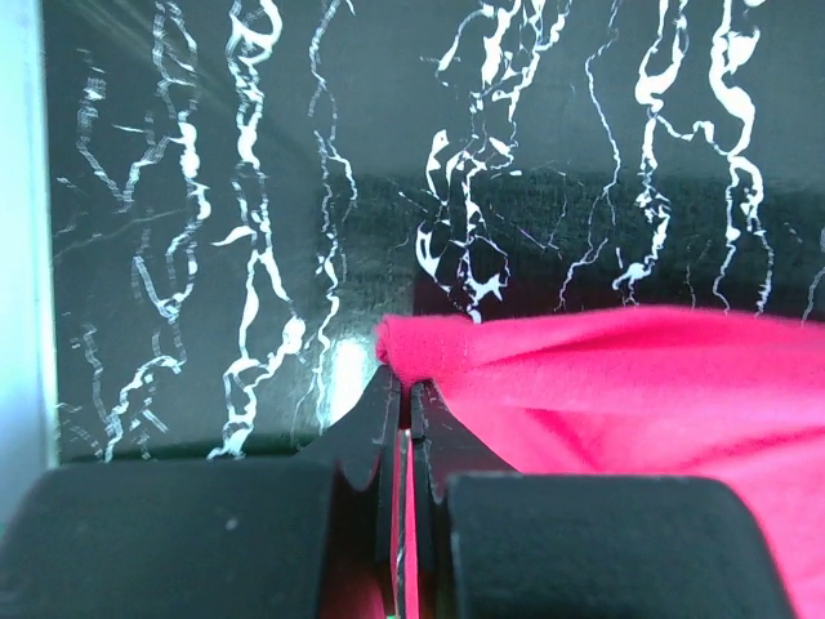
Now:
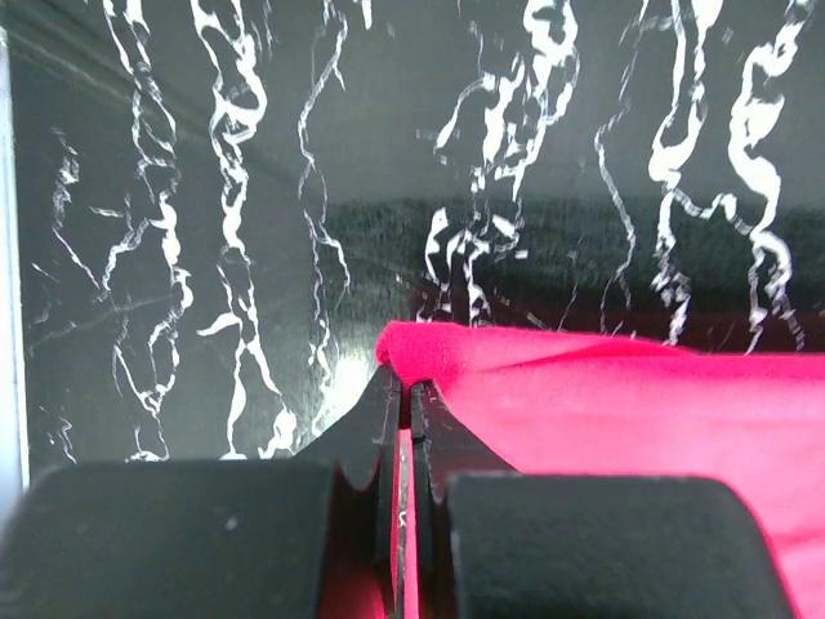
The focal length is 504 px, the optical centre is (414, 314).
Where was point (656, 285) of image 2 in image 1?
[640, 203]
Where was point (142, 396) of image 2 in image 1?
[160, 304]
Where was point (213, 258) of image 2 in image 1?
[229, 173]
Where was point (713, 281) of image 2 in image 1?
[692, 200]
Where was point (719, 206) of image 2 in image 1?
[700, 129]
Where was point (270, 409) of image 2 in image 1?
[280, 316]
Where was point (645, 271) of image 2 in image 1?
[629, 189]
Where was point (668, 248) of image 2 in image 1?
[651, 168]
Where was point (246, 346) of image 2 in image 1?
[259, 256]
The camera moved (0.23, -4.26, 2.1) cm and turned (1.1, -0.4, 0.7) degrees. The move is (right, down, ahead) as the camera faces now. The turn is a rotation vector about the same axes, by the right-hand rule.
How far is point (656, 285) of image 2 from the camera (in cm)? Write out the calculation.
Match in image 1: (640, 203)
Lens distortion: small
Without the rotation = (640, 203) rotated by (-1.1, 0.4, -0.7) degrees = (642, 210)
Disparity in y = 210 - 285 = -75 px
Pixels from centre = 210 - 314 = -104 px
Depth = (focal length · move down - pixels from centre · move ahead) / disparity = (504 · (-4.26) - (-104) · 2.1) / (-75) = (-2147.04 - (-218.4)) / (-75) = -1928.64 / (-75) = 25.7 cm
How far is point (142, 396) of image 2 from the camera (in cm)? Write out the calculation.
Match in image 1: (160, 304)
Lens distortion: small
Without the rotation = (160, 304) rotated by (-1.1, 0.4, -0.7) degrees = (164, 317)
Disparity in y = 317 - 396 = -79 px
Pixels from centre = 317 - 314 = 3 px
Depth = (focal length · move down - pixels from centre · move ahead) / disparity = (504 · (-4.26) - 3 · 2.1) / (-79) = (-2147.04 - 6.3) / (-79) = -2153.34 / (-79) = 27.3 cm
